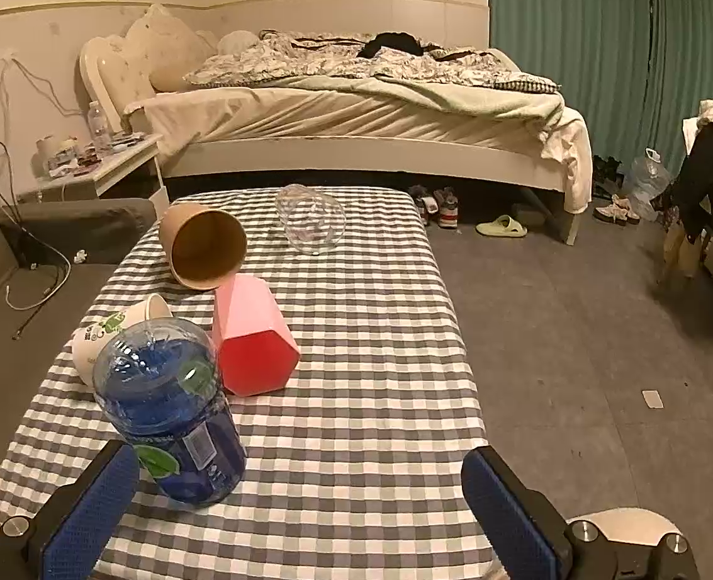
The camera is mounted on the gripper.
range the blue plastic cup at (174, 409) to pixel (516, 411):
93.2 centimetres.
range pixel (65, 183) to pixel (168, 90):
85.7 centimetres.
range pixel (314, 94) to pixel (26, 233):
110.9 centimetres.
range pixel (13, 295) to pixel (548, 517):
112.2 centimetres.
lens-to-blue plastic cup at (174, 409) distance:
16.7 centimetres.
farther target (pixel (314, 94), pixel (548, 517)):
Pixel (314, 94).
nearest pick (pixel (168, 90), pixel (13, 295)):
Pixel (13, 295).
depth of pixel (26, 233):
78.9 centimetres.
